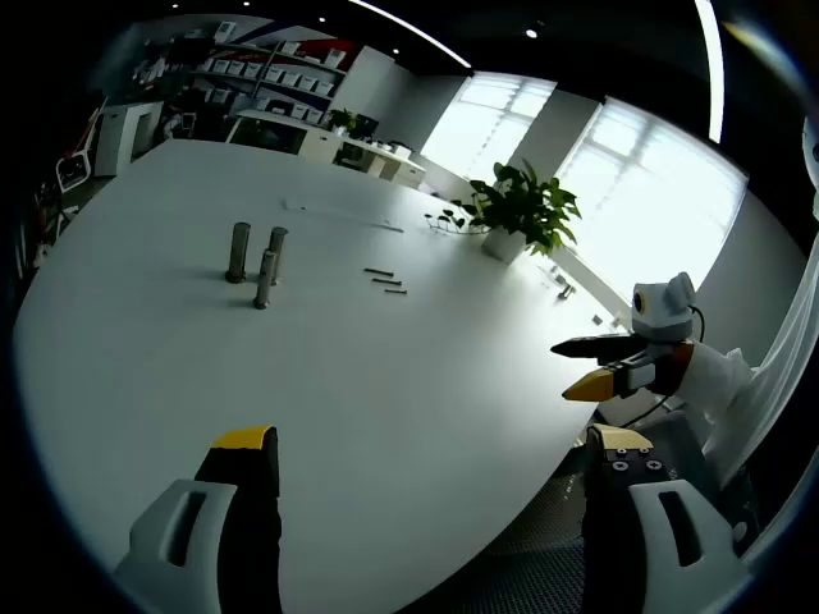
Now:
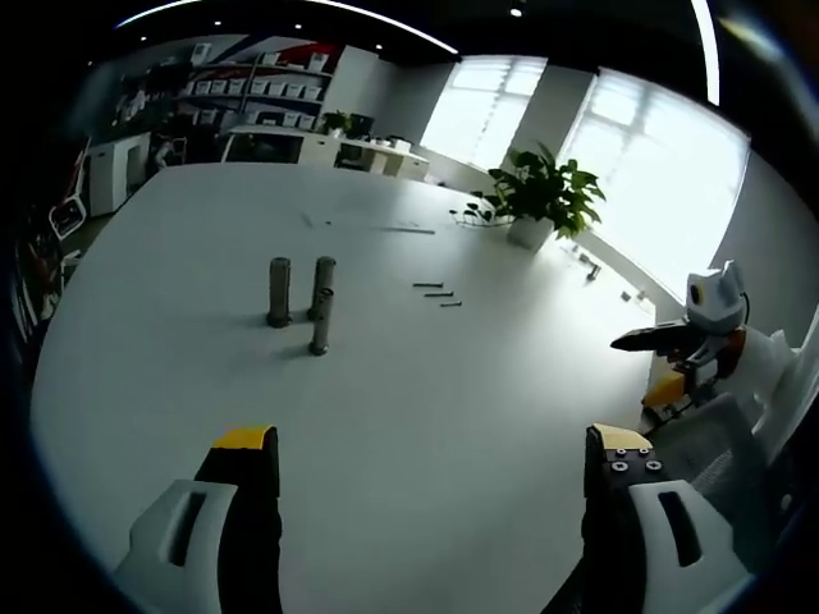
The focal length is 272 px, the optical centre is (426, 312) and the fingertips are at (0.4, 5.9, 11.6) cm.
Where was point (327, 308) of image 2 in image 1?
[269, 266]
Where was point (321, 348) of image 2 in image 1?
[262, 303]
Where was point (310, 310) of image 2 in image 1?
[261, 270]
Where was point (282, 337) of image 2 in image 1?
[233, 290]
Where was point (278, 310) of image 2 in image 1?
[236, 268]
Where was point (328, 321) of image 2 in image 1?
[269, 278]
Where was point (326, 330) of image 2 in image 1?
[267, 286]
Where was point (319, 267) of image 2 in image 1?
[273, 236]
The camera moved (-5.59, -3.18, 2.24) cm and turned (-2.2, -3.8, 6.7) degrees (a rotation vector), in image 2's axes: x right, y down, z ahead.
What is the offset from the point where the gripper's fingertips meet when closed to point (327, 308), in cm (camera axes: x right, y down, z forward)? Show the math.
In image 1: (269, 266)
Lens distortion: too large to triangulate
Estimated depth: about 20.7 cm
Right of the camera: about -7.9 cm
Down from the camera: about -0.3 cm
From the fingertips = (right, down, depth) - fingertips = (-7.9, -0.3, 20.7) - (0.4, 5.9, 11.6) = (-8.3, -6.2, 9.1) cm
Would the fingertips close on that exact spot? no
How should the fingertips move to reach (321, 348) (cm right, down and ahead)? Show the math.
In image 1: (262, 303)
Lens distortion: large, but it mostly cancels out here
Corrected for the turn = (262, 303) rotated by (2.2, 3.8, -6.7) degrees = (285, 311)
Parallax in y = 311 - 348 = -37 px
Pixels from centre = 311 - 312 = -1 px
Depth = (focal length * move down - pixels from centre * move ahead) / parallax = (272 * (-3.18) - (-1) * 2.24) / (-37) = (-864.96 - (-2.24)) / (-37) = -862.72 / (-37) = 23.3 cm
Right of the camera: about -9.5 cm
Down from the camera: about 3.3 cm
From the fingertips = (right, down, depth) - fingertips = (-9.5, 3.3, 23.3) - (0.4, 5.9, 11.6) = (-9.9, -2.6, 11.7) cm
Would the fingertips close on that exact spot? no
